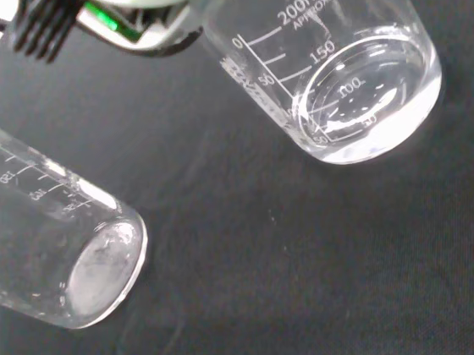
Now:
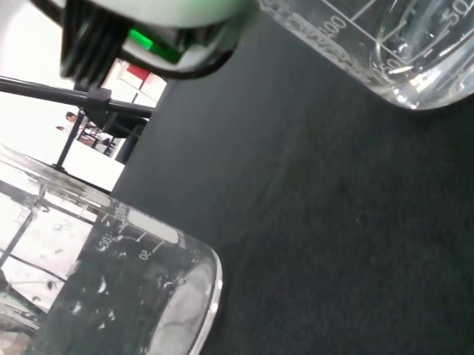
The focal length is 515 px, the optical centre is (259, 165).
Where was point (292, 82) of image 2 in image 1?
[207, 77]
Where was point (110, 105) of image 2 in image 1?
out of view
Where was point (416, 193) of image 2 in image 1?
[316, 212]
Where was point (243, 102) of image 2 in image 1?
[148, 73]
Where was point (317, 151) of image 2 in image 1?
[237, 154]
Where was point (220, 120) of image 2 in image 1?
[119, 80]
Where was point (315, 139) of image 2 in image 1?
[234, 143]
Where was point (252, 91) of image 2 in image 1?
[159, 66]
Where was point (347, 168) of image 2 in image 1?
[264, 177]
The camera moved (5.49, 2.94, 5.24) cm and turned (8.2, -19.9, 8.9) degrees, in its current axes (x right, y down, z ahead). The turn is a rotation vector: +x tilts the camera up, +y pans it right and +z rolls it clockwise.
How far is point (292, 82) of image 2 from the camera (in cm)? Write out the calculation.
In image 1: (207, 77)
Lens distortion: small
With the camera's turn undone = (207, 77) rotated by (-8.2, 19.9, -8.9) degrees = (380, 146)
Parallax in x = 380 - 292 = 88 px
Pixels from centre = 380 - 259 = 121 px
Depth = (focal length * move right - pixels from centre * move ahead) / parallax = (515 * 5.49 - 121 * 5.24) / 88 = (2827.35 - 634.04) / 88 = 2193.31 / 88 = 24.9 cm
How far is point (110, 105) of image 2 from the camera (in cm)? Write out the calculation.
In image 1: out of view, so can't triangulate
Depth by eye ~ 77.5 cm
